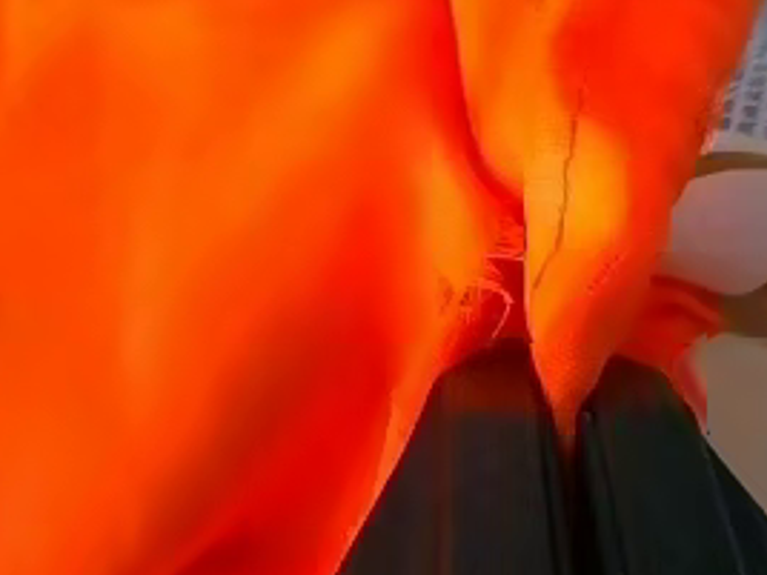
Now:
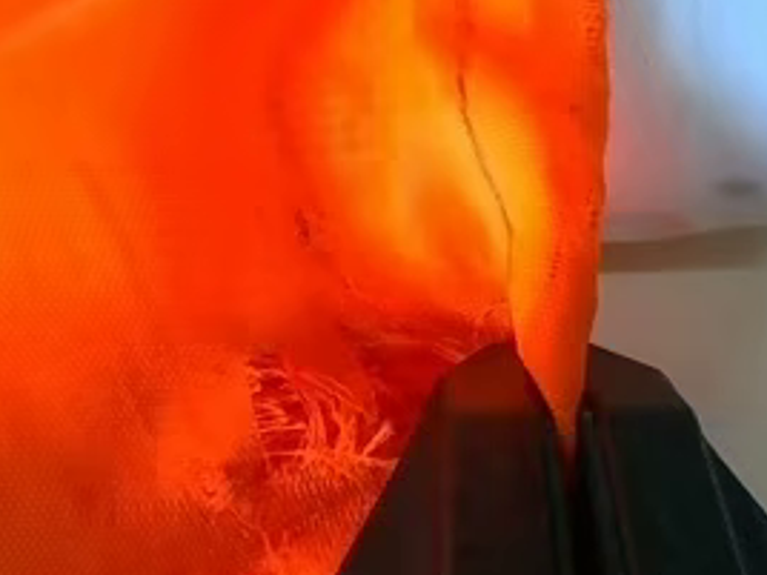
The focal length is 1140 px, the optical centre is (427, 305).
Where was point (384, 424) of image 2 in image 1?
hidden
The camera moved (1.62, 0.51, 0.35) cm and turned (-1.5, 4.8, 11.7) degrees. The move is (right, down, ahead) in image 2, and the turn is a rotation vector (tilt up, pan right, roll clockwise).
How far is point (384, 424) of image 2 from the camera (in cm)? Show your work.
In image 1: hidden, so can't triangulate
Estimated depth ~ 9.8 cm
